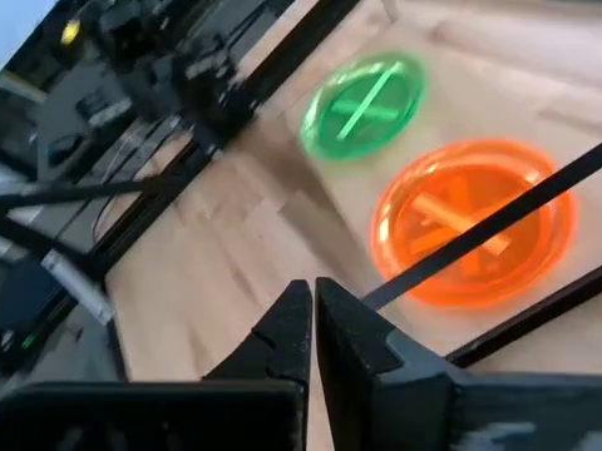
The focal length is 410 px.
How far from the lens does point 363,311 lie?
83mm

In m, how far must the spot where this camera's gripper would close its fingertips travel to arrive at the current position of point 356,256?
0.364

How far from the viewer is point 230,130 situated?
2.373 ft

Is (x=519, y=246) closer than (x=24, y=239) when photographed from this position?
Yes

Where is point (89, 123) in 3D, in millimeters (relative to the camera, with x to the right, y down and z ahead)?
(-241, -117, 446)

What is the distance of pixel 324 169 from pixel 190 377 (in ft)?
1.052

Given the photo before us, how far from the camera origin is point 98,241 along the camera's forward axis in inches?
30.71

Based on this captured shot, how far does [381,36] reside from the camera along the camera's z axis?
637 millimetres

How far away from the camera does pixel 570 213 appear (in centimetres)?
31.6

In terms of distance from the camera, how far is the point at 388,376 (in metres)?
0.059

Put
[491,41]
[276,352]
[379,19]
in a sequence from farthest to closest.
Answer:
[379,19] > [491,41] > [276,352]

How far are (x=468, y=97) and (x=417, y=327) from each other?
283 millimetres

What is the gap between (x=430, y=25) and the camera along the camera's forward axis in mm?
589

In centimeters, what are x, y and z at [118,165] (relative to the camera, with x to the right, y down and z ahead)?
(-43.8, -14.3, 94.3)

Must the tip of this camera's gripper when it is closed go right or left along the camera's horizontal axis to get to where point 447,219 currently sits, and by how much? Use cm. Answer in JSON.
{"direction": "right", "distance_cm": 12.5}

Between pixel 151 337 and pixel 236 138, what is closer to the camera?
pixel 151 337

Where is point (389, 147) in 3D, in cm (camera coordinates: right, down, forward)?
(10.7, -9.6, 50.8)

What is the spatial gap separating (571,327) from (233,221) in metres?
0.434

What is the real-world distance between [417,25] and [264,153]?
294 mm

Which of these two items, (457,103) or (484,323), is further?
(457,103)

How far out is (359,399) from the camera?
0.213ft

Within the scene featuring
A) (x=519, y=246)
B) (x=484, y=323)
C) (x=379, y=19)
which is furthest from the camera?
(x=379, y=19)

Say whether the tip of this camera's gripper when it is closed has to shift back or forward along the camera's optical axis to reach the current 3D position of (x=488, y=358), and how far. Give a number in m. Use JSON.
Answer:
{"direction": "forward", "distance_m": 0.242}

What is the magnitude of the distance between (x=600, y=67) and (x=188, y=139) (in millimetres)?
654

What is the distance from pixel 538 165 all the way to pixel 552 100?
13.3cm

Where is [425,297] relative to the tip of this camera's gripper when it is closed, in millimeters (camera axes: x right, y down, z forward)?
(100, 42, 236)

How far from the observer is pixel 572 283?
0.345 metres
